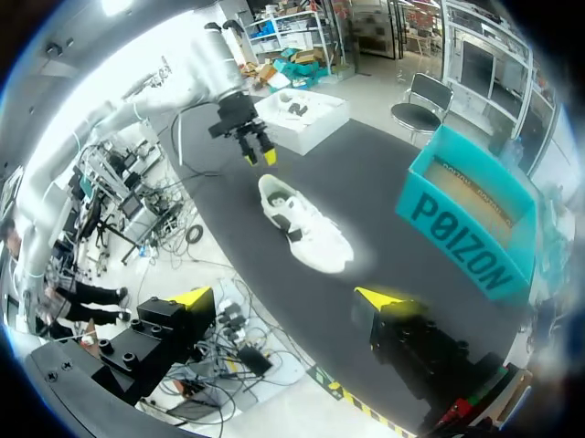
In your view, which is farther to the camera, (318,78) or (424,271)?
(318,78)

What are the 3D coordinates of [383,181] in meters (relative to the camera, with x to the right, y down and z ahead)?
(0.286, -0.118, 0.512)

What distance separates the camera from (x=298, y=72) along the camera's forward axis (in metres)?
2.565

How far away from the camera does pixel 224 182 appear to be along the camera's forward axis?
2.222 ft

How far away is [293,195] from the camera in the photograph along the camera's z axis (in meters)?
0.457

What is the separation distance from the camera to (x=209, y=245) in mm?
1528

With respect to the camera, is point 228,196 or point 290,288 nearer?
point 290,288

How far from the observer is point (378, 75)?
253.7 cm

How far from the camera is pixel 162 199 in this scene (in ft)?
6.263

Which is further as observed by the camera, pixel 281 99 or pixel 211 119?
pixel 211 119

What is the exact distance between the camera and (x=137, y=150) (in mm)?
3035

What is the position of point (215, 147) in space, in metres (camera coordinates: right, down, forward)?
(-0.343, -0.356, 0.839)

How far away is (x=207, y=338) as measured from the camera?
0.979 m

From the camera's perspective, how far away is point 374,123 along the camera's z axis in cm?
180.8

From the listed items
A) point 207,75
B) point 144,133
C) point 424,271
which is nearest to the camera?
point 207,75

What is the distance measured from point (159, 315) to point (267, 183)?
42.4cm

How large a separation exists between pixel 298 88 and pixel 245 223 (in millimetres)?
2993

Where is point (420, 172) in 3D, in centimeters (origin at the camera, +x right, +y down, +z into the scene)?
(37.4, -13.7, 43.0)

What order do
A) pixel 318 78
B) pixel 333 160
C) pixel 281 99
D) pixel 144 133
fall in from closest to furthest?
pixel 333 160 < pixel 281 99 < pixel 318 78 < pixel 144 133

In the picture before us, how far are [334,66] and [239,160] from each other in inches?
129.69

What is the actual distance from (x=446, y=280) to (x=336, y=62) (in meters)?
3.841

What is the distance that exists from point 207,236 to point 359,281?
56.95 inches

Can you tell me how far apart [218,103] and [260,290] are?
1.462 feet
